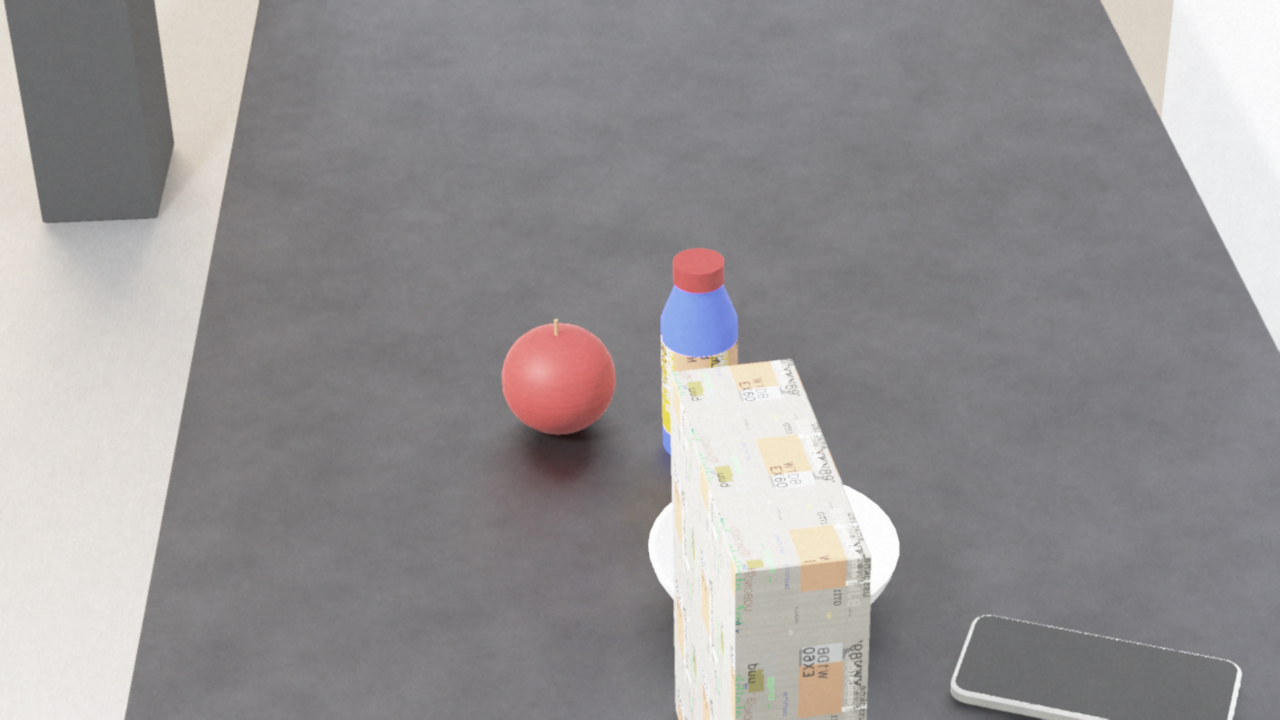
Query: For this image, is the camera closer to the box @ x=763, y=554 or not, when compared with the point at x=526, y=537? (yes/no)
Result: Yes
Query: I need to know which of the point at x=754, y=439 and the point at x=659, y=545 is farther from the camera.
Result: point at x=659, y=545
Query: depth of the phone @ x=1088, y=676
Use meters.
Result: 1.30
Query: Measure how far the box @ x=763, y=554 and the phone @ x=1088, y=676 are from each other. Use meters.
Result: 0.31
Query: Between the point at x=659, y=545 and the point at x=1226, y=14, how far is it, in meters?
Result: 1.02
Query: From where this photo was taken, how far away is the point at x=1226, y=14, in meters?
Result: 2.15
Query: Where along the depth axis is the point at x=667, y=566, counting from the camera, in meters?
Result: 1.36
